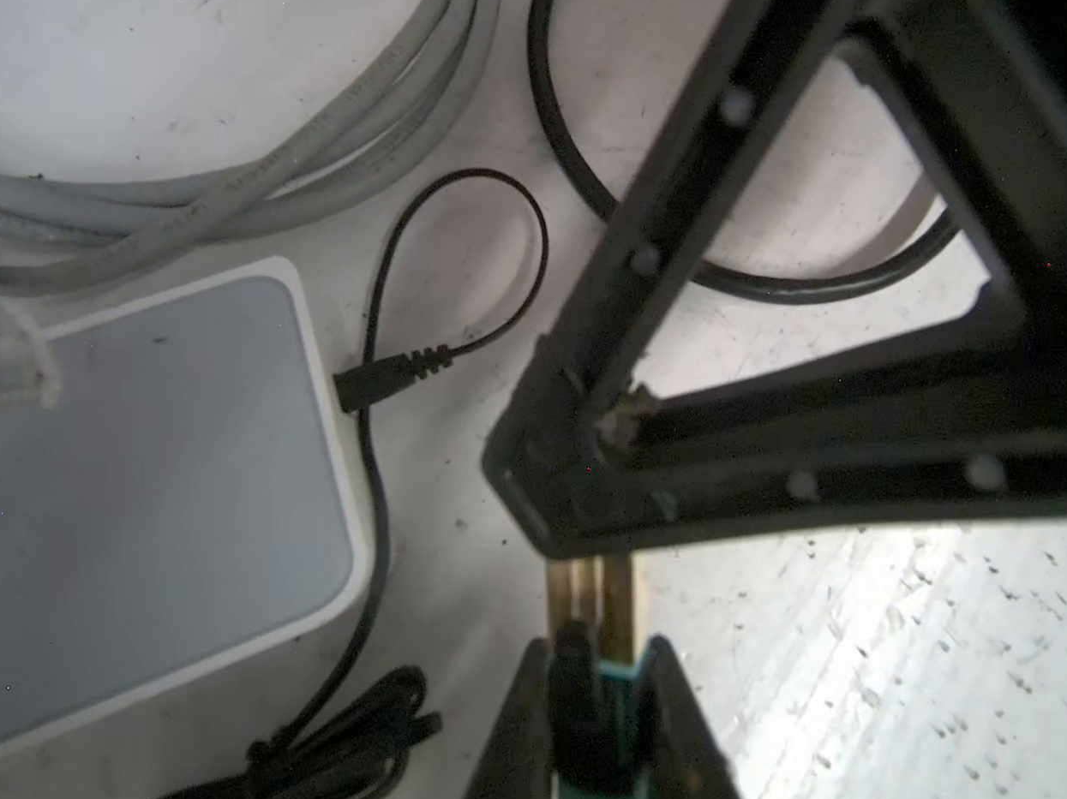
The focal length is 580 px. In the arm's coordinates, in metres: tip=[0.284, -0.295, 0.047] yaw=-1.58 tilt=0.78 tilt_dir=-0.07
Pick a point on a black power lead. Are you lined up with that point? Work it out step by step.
Black power lead: pixel (320, 775)
Going straight down, the gripper lands at: (590, 667)
Error right in the picture ≈ -0.047 m
Error up in the picture ≈ -0.019 m
Picture right, in the arm's axes = (cos(yaw), sin(yaw)) = (cos(-1.58), sin(-1.58)) = (-0.009, -1.000)
Picture up, in the arm's axes = (-sin(yaw), cos(yaw)) = (1.000, -0.009)
Move = error right × picture right + error up × picture up = -0.047 × (-0.009, -1.000) + (-0.019) × (1.000, -0.009) = (-0.019, 0.047) m
Goal = tip + move = (0.284, -0.295) + (-0.019, 0.047) = (0.265, -0.248) m
Distance to move = √((-0.019)² + 0.047²) = 0.051 m
Lined up (within 0.02 m)? 0.051 ≥ 0.02, so no
